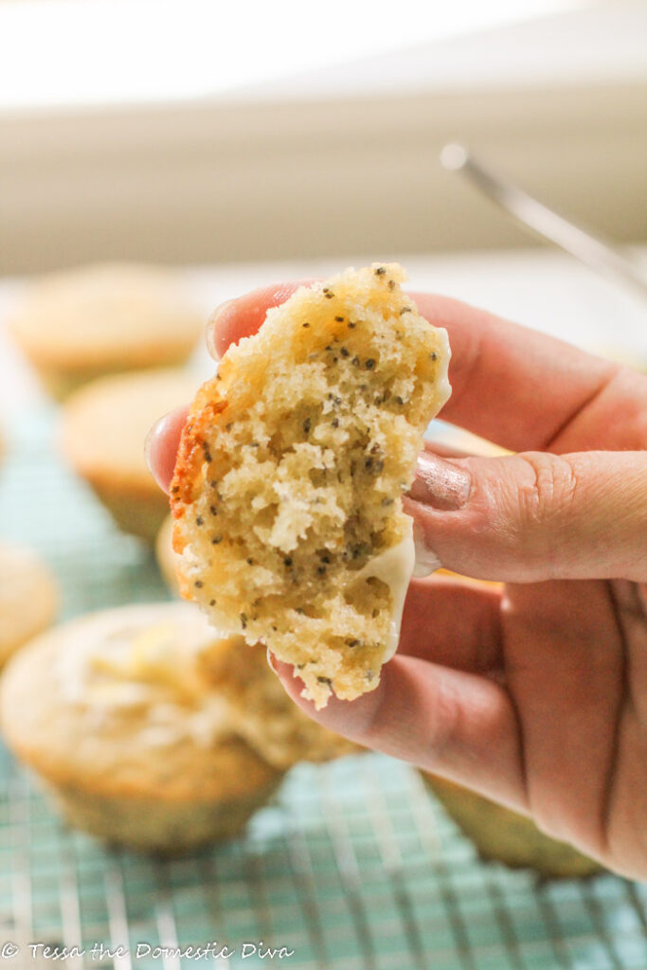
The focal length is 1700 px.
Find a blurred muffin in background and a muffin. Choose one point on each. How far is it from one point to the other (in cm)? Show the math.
Blurred muffin in background: pixel (104, 323), depth ≈ 55.9 cm
Muffin: pixel (311, 477), depth ≈ 27.6 cm
Offset in the image plane ≈ 8.7 cm
Depth offset = 55.9 - 27.6 = 28.3 cm
Total distance = sqrt(offset in the image plane^2 + depth offset^2) = sqrt(8.7^2 + 28.3^2) = 29.6 cm
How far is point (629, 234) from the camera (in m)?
0.69
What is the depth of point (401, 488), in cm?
27.3
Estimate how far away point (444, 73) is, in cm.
61.5
